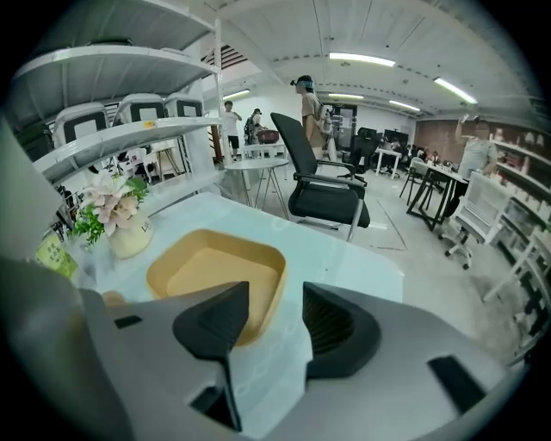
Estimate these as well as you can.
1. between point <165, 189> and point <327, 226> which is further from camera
The farther one is point <327, 226>.
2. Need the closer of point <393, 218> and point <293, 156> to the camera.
Closer: point <293, 156>
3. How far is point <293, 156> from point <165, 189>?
My estimate is 0.91 meters.
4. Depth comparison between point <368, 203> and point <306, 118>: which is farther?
Farther: point <368, 203>
